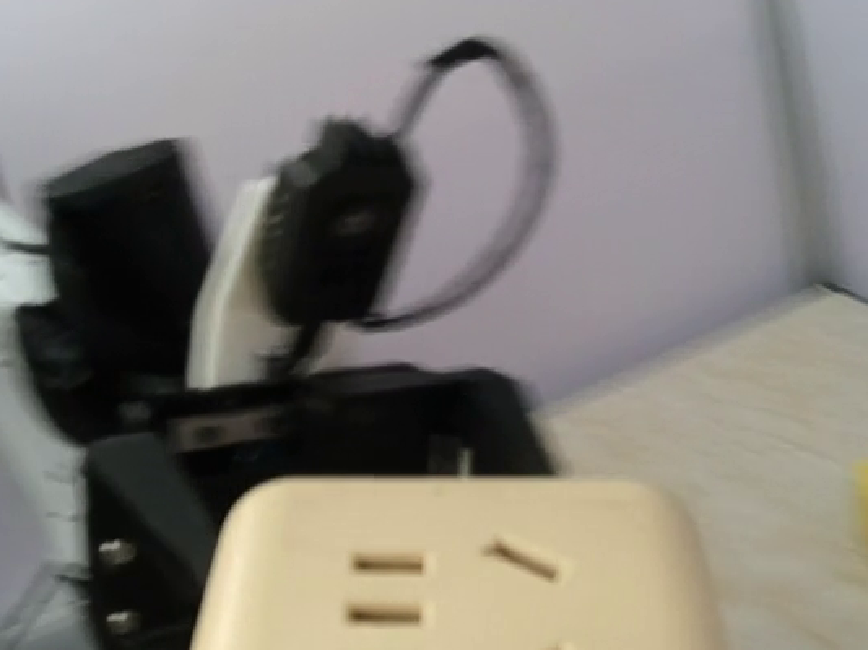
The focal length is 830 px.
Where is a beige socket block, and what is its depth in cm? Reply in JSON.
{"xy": [389, 603], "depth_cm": 7.5}
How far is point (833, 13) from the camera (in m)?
0.76
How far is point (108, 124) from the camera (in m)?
0.69
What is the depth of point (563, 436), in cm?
80.7
